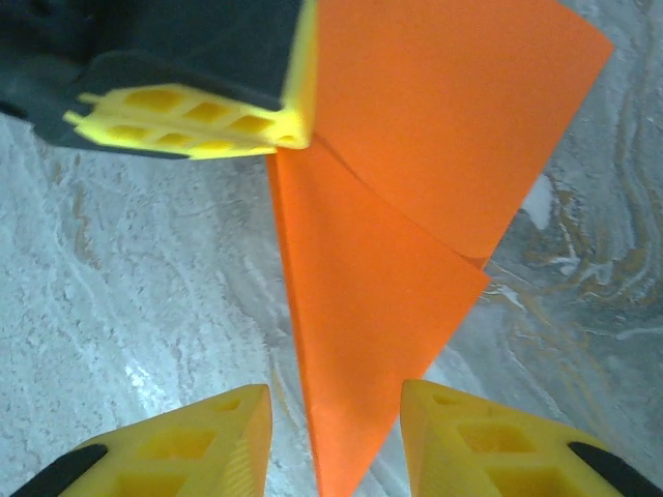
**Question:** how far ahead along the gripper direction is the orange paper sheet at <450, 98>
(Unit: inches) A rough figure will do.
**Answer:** 4

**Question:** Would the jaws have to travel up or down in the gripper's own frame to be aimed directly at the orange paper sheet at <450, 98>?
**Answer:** up

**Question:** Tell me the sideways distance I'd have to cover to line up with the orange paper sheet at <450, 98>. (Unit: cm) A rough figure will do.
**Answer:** 4 right

